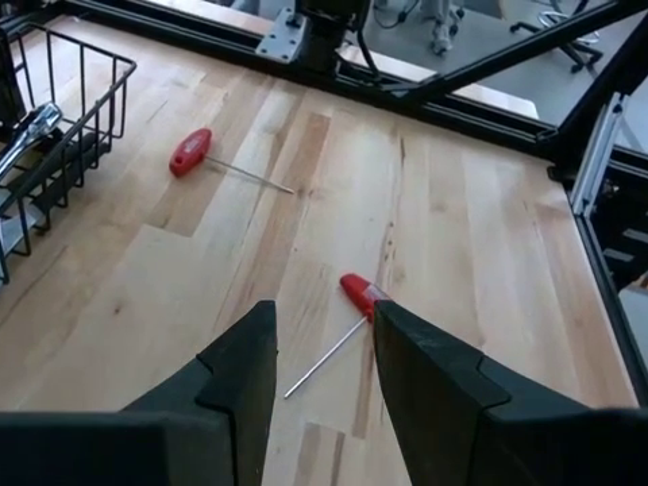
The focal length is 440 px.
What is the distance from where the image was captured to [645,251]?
708 mm

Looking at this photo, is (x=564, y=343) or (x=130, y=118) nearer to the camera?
(x=564, y=343)

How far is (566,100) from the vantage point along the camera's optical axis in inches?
119.70

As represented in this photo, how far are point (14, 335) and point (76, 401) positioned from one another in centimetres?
6.8

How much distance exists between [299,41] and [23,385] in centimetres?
56.6

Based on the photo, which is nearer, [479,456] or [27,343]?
[479,456]

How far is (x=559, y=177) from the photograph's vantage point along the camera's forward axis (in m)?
0.611

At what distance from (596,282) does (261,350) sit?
0.504 meters

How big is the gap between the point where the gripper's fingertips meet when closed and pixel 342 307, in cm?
26.6

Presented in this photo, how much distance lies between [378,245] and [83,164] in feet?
0.912

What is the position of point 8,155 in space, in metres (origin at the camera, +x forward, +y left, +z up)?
(0.338, 0.259, 0.072)

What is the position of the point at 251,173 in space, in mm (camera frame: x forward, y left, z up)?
(460, 77, 74)

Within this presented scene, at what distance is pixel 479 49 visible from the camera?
3.309 metres

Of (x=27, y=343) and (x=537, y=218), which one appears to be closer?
(x=27, y=343)

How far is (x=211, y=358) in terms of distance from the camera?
0.237ft

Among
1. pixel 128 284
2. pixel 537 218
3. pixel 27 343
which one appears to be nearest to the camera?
pixel 27 343

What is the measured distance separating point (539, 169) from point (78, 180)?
0.569 m

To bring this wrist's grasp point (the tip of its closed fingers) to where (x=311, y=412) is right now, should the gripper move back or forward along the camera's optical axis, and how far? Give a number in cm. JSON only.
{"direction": "forward", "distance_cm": 19.6}

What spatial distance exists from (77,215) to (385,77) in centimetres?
45.8

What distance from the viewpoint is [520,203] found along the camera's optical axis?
550 mm

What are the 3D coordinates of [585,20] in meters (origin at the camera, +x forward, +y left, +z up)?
(0.518, -0.295, 0.252)

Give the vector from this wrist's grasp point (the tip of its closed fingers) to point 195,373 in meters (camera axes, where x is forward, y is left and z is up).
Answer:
(-0.043, 0.022, 0.000)

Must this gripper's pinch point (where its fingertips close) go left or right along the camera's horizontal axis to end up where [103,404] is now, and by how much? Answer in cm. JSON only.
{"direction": "left", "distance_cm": 14.5}

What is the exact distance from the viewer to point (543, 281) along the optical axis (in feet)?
1.518

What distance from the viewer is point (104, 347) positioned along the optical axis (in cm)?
29.5

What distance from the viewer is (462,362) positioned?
0.075 m

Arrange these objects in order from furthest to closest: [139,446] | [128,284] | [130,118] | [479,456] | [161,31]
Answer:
[161,31]
[130,118]
[128,284]
[479,456]
[139,446]
